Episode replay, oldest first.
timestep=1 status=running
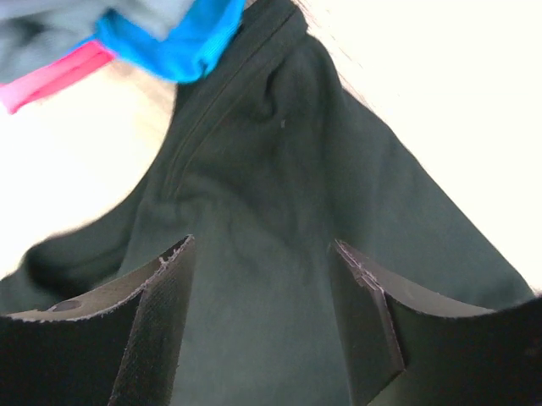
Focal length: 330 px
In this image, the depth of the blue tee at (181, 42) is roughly 0.130 metres.
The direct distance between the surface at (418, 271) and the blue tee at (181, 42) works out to 0.189 metres.
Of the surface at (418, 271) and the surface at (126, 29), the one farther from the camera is the surface at (418, 271).
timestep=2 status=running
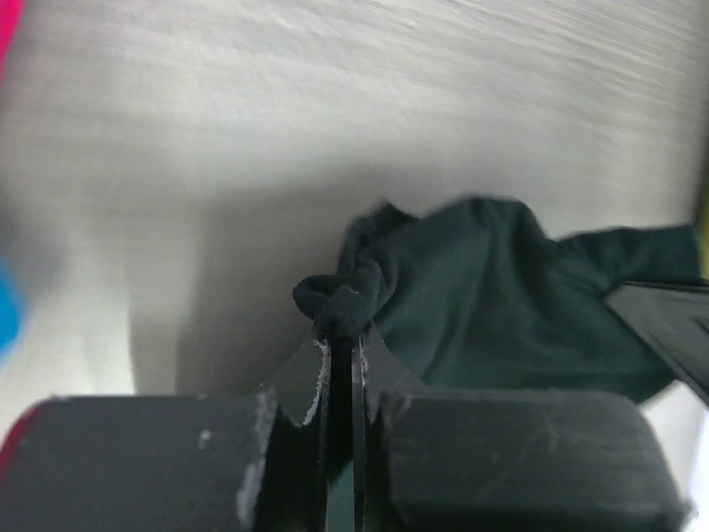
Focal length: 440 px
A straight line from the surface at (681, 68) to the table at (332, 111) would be 0.346 metres long.
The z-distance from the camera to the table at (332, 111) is 0.223 metres.
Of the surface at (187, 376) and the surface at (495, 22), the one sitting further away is the surface at (495, 22).
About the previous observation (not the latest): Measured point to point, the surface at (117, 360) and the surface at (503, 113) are 0.217 metres apart.
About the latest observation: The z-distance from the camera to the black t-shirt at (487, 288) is 0.224 metres.
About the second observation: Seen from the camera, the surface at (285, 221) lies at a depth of 0.223 metres.
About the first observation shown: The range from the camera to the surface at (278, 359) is 0.225 metres.
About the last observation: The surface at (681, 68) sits 0.375 metres from the camera.
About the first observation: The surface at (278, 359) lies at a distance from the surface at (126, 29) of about 0.207 metres.
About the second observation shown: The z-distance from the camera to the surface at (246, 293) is 0.221 metres.
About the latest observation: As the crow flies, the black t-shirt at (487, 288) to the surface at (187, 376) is 0.158 metres.
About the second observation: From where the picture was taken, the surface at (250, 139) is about 0.206 metres away.
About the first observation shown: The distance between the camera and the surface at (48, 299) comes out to 0.177 metres.
